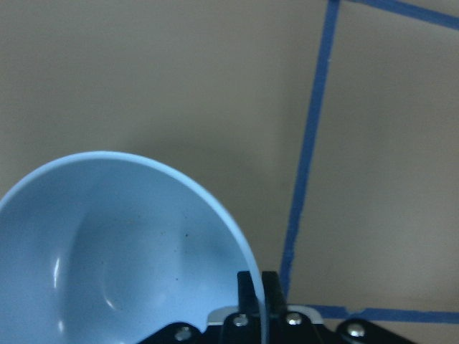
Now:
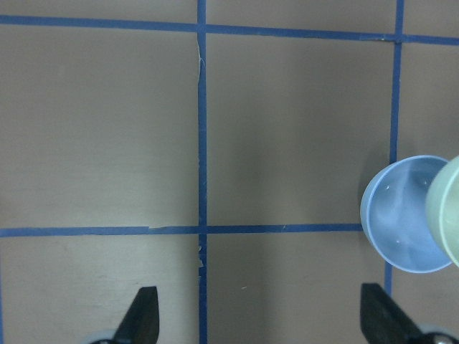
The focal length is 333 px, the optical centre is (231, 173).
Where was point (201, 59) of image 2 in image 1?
out of view
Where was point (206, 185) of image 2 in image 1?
out of view
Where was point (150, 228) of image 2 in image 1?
out of view
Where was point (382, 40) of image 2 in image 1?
out of view
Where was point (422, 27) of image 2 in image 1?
out of view
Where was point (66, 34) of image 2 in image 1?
out of view
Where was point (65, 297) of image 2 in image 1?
out of view
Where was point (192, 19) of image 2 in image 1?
out of view
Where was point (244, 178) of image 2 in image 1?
out of view
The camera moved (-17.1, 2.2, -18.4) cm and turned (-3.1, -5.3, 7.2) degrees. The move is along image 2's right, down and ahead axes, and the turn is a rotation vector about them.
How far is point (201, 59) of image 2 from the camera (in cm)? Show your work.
Match in image 1: out of view, so can't triangulate
Depth ~ 39.1 cm
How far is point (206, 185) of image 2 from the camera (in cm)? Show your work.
Match in image 1: out of view, so can't triangulate
Depth ~ 40.1 cm
